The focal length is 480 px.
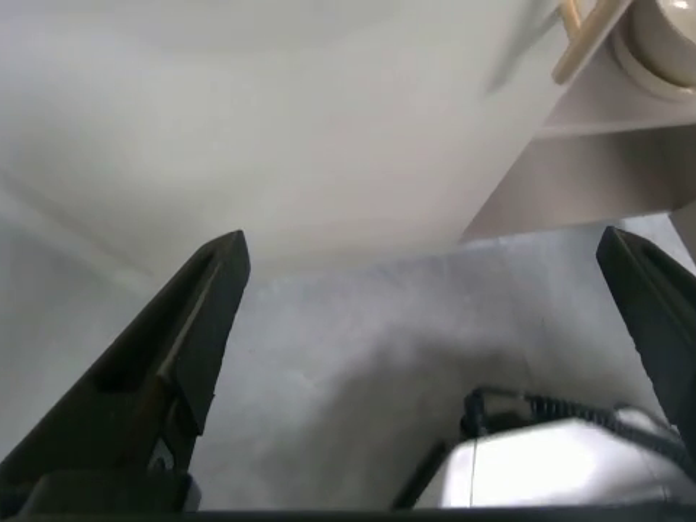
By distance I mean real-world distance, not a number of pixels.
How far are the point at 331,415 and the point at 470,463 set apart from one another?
28.7 cm

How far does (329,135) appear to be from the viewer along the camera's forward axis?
336 millimetres

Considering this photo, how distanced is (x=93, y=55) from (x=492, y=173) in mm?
336

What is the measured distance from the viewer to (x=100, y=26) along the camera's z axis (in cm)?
21.9

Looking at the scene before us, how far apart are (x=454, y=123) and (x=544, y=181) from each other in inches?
16.82

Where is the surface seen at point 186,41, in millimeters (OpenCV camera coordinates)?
(-77, -105, 235)

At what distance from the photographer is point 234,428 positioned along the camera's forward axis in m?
0.73

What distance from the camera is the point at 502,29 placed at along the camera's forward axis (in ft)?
0.85

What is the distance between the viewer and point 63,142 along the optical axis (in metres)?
0.30

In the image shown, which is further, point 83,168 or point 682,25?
point 682,25

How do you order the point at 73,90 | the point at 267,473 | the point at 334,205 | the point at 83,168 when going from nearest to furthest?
1. the point at 73,90
2. the point at 83,168
3. the point at 334,205
4. the point at 267,473

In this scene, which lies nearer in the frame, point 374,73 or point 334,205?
point 374,73

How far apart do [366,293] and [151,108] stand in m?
0.55

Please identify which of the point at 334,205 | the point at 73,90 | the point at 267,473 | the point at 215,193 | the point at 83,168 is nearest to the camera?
the point at 73,90

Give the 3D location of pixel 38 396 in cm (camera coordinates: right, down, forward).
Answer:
(-26.9, 11.8, 43.4)

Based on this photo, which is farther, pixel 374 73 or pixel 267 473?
pixel 267 473

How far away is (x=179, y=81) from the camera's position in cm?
26.2

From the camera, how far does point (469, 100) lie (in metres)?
0.32

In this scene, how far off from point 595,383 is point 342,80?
27.88 inches

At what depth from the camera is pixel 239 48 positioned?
245 millimetres

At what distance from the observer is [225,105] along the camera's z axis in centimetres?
28.6

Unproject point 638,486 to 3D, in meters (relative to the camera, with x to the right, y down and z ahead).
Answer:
(0.334, 0.260, 0.512)

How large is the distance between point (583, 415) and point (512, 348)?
239 millimetres
